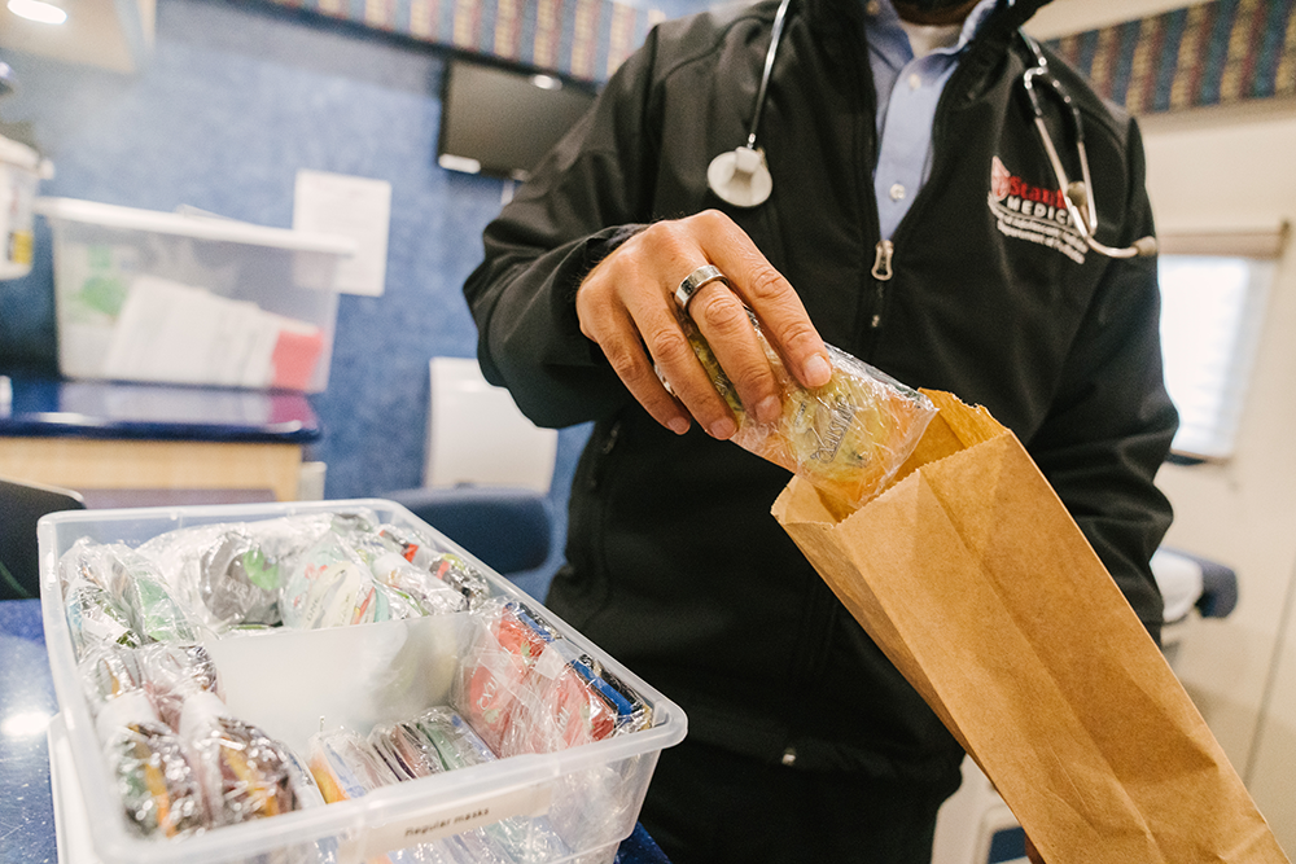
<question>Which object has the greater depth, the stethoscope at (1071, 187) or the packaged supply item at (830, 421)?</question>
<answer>It would be the stethoscope.</answer>
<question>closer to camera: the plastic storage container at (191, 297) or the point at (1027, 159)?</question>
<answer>I'd say the point at (1027, 159).</answer>
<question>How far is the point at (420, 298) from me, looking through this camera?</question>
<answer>The depth is 1.72 metres.</answer>
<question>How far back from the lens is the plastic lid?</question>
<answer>That's 1.32 metres.</answer>
